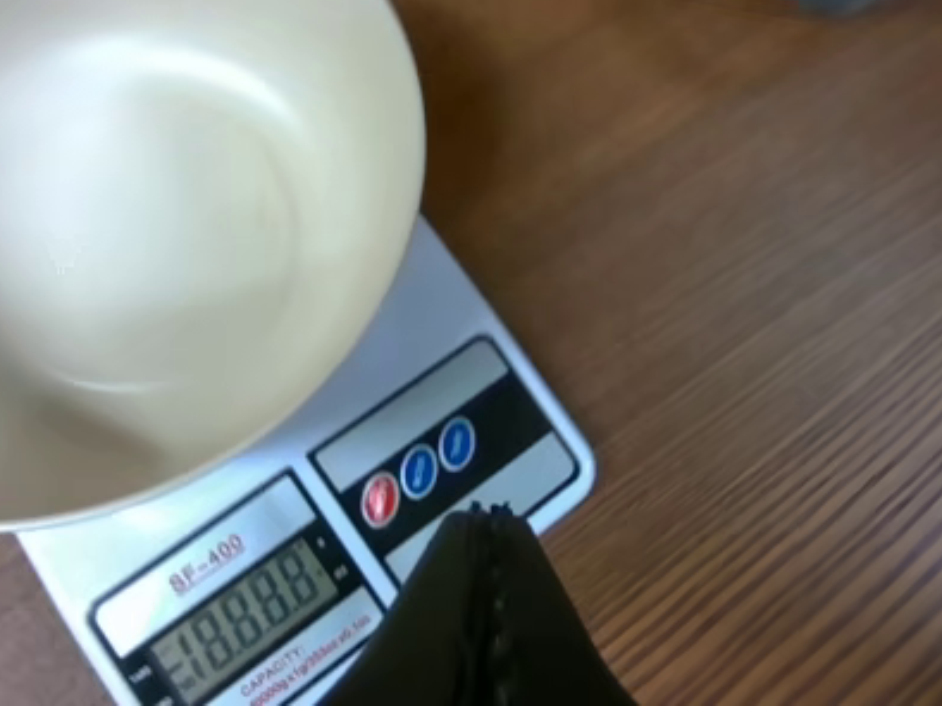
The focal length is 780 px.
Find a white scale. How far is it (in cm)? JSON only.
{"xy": [225, 585], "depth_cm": 22.2}
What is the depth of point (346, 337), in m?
0.167
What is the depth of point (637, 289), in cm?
28.5
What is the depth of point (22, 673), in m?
0.228
